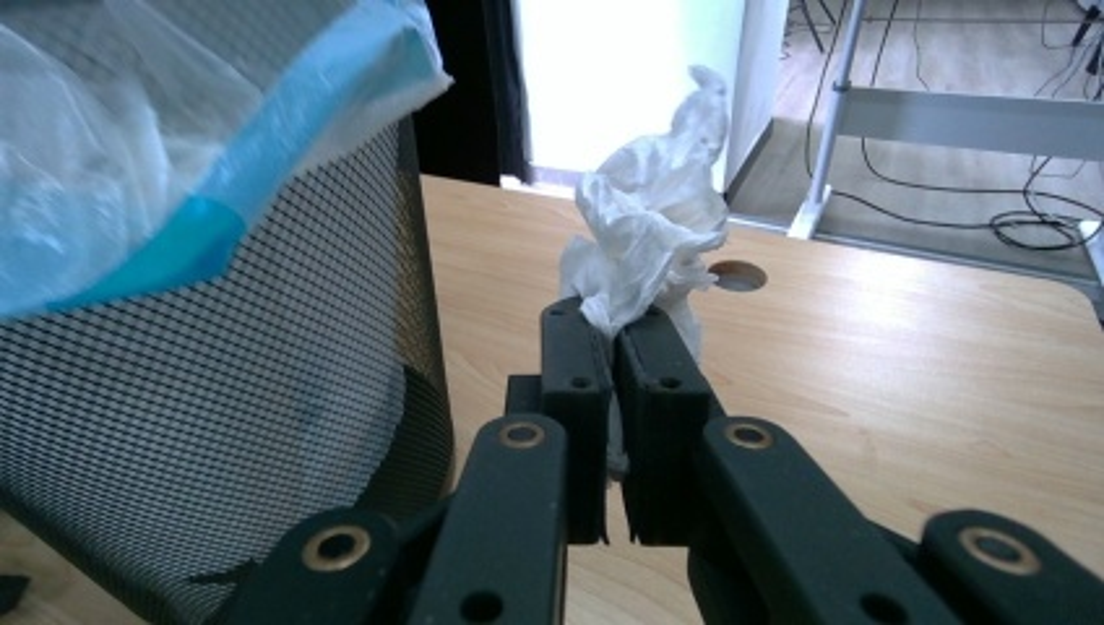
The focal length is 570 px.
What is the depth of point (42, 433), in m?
0.168
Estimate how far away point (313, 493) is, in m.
0.265
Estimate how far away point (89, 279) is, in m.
0.095
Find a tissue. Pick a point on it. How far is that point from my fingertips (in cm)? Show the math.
Where the fingertips would meet: pixel (595, 345), depth: about 11.2 cm
Tissue: pixel (654, 209), depth: about 11.8 cm
Ahead = object depth - fingertip depth = 11.8 - 11.2 = 0.6 cm
Right of the fingertips: about 1.3 cm
Down from the fingertips: about -2.8 cm
Distance = sqrt(ahead^2 + right^2 + down^2) = sqrt(0.6^2 + 1.3^2 + (-2.8)^2) = 3.1 cm
